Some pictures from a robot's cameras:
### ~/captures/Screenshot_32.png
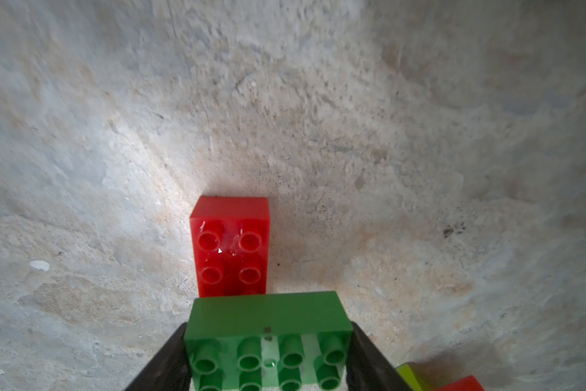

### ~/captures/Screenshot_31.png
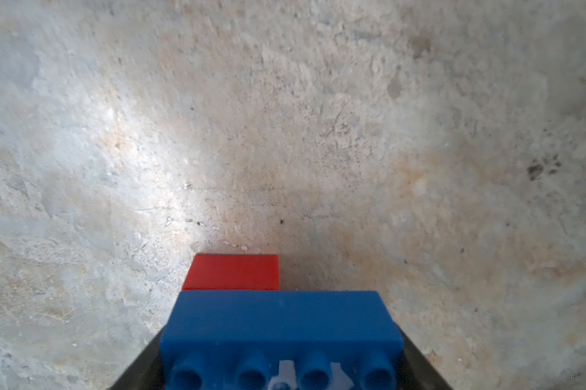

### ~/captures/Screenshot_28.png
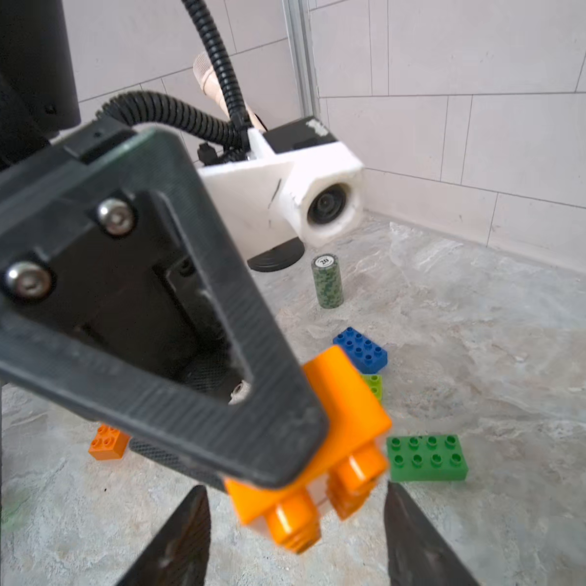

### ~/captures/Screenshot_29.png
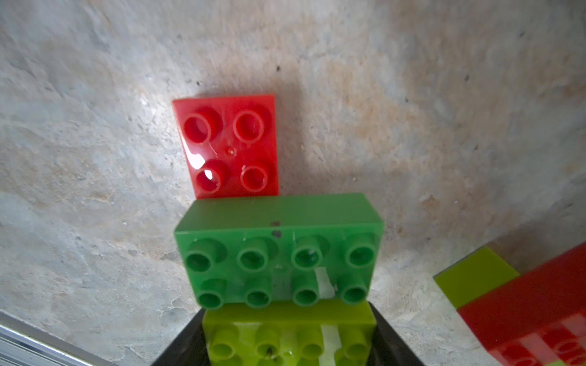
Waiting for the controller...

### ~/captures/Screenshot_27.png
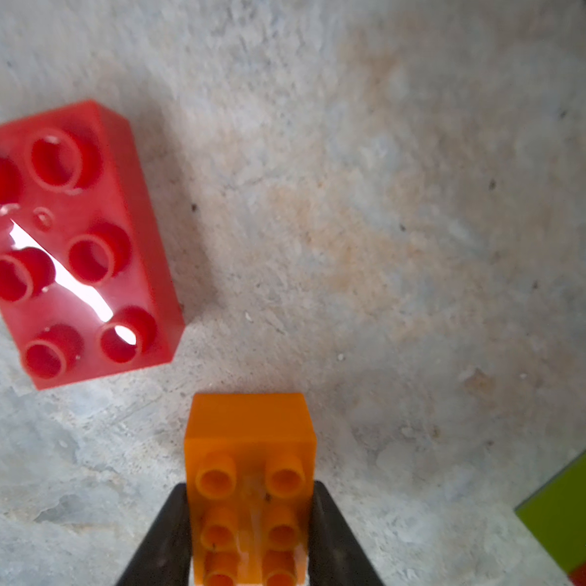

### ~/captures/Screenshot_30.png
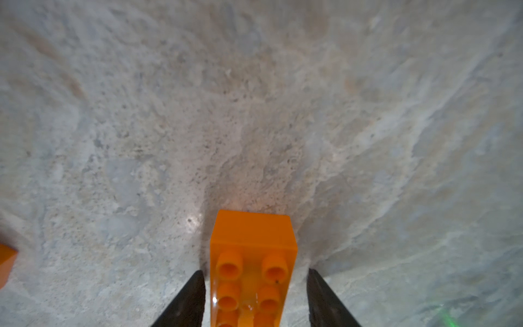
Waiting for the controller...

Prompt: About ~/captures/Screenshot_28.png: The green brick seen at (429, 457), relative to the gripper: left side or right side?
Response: right

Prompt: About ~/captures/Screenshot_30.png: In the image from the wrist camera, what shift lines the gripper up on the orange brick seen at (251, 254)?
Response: left: 1mm, up: 31mm

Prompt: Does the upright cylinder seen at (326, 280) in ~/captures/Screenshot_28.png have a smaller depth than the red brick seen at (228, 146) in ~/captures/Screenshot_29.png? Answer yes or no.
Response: no

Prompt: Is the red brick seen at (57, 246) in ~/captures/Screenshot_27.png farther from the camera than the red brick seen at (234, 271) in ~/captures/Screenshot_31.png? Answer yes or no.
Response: no

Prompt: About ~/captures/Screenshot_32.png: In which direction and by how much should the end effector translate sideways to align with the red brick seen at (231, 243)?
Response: left: 14mm

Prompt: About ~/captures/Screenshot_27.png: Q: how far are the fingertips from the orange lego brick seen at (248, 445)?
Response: about 26mm

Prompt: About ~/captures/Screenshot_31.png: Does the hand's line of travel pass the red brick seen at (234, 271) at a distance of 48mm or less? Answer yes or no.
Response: yes

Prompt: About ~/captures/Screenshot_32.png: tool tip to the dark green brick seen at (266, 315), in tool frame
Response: right: 0mm, up: 14mm, back: 3mm

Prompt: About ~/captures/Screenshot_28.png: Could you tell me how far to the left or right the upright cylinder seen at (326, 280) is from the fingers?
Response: right: 45mm

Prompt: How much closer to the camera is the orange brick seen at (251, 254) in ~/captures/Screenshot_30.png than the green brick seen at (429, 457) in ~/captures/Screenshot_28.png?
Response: 228mm

